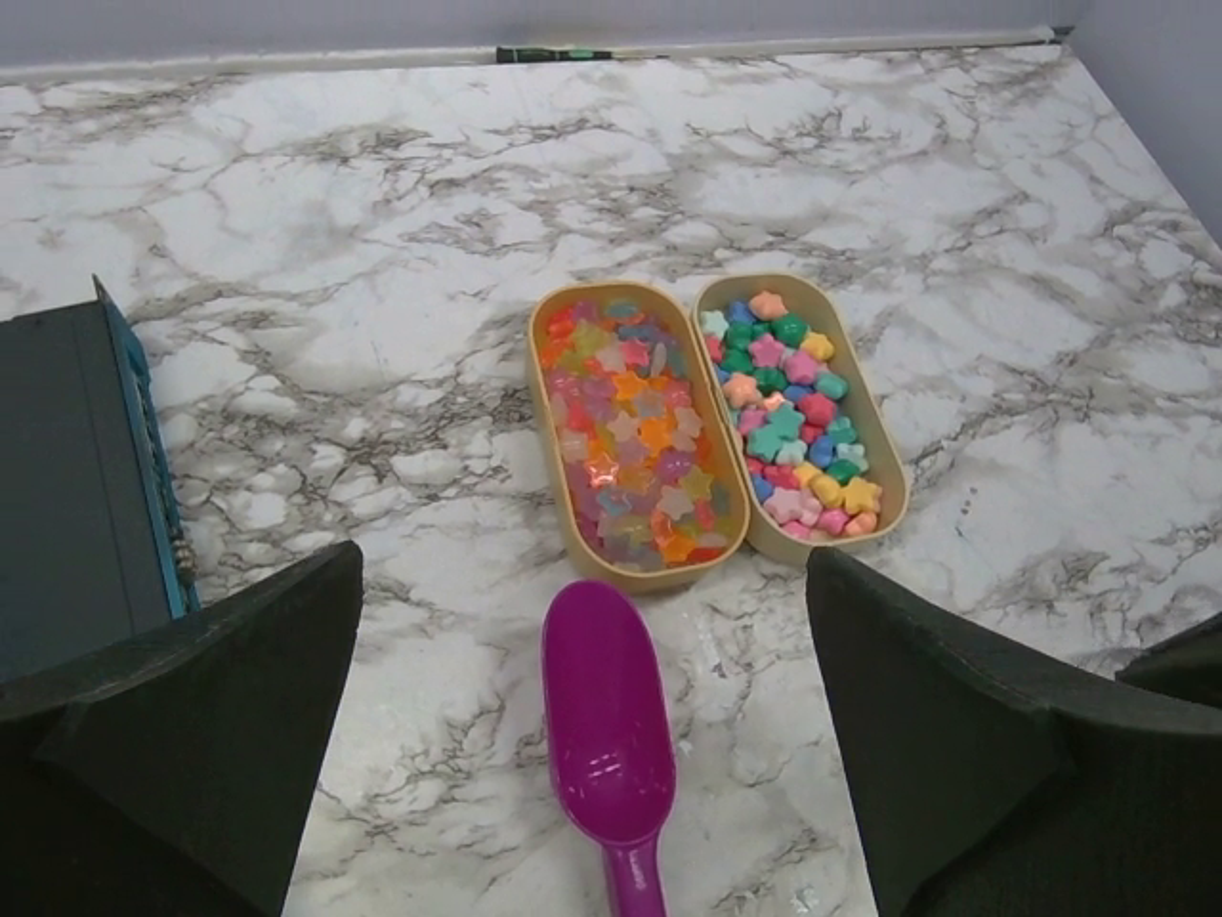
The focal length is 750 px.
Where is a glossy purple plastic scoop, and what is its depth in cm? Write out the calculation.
Position in the image: (608, 734)
Edge pixels: (551, 755), (671, 744)
Apparent size = sqrt((671 - 551)^2 + (755 - 744)^2) = 121 px
True size: about 5.8 cm
Depth = focal length * true size / apparent size = 750 * 5.8 / 121 = 36.0 cm
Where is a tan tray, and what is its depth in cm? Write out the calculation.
Position in the image: (707, 400)
Edge pixels: (545, 454), (722, 413)
Apparent size = sqrt((722 - 545)^2 + (454 - 413)^2) = 182 px
True size: about 10.8 cm
Depth = focal length * true size / apparent size = 750 * 10.8 / 182 = 44.5 cm
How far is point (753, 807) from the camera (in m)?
0.39
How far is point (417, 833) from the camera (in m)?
0.36
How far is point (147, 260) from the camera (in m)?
0.46
